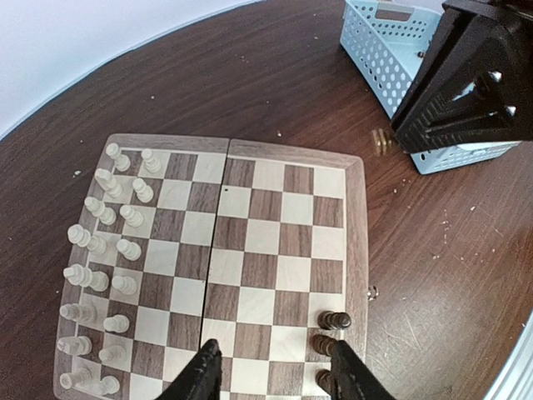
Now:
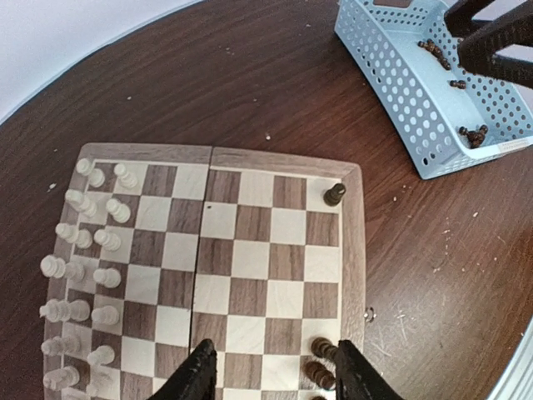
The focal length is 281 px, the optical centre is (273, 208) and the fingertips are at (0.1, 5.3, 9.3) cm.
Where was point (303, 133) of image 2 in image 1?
[311, 131]
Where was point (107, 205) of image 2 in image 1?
[134, 183]
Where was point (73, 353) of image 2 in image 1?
[88, 322]
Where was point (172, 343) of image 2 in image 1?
[186, 313]
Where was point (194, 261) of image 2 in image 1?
[211, 236]
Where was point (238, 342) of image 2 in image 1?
[249, 313]
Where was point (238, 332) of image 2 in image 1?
[249, 303]
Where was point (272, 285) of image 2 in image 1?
[282, 260]
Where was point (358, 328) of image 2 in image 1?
[362, 304]
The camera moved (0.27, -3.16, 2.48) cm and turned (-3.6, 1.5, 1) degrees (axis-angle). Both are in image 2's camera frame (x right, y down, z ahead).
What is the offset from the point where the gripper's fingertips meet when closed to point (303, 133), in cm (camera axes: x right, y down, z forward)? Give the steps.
Same point in image 1: (311, 131)
Lens distortion: small
With the camera's turn undone = (311, 131) rotated by (3.6, -1.5, -1) degrees = (303, 111)
Disparity in y = 111 - 133 = -22 px
Pixels from centre = 111 - 208 = -97 px
Depth = (focal length * move down - pixels from centre * move ahead) / disparity = (281 * (-3.16) - (-97) * 2.48) / (-22) = (-887.96 - (-240.56)) / (-22) = -647.4 / (-22) = 29.4 cm
Right of the camera: about 3.2 cm
Down from the camera: about -8.0 cm
Offset = (right, down, depth) - fingertips = (3.2, -8.0, 29.4) - (0.1, 5.3, 9.3) = (3.1, -13.3, 20.1) cm
Between the fingers? no
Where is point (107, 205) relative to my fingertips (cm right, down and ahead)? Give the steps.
Same point in image 1: (134, 183)
Lens distortion: significant, but it mostly cancels in the depth
With the camera's turn undone = (134, 183) rotated by (3.6, -1.5, -1) degrees = (123, 167)
Disparity in y = 167 - 205 = -38 px
Pixels from centre = 167 - 208 = -41 px
Depth = (focal length * move down - pixels from centre * move ahead) / disparity = (281 * (-3.16) - (-41) * 2.48) / (-38) = (-887.96 - (-101.68)) / (-38) = -786.28 / (-38) = 20.7 cm
Right of the camera: about -13.9 cm
Down from the camera: about -0.2 cm
Offset = (right, down, depth) - fingertips = (-13.9, -0.2, 20.7) - (0.1, 5.3, 9.3) = (-14.0, -5.5, 11.4) cm
Between the fingers? no
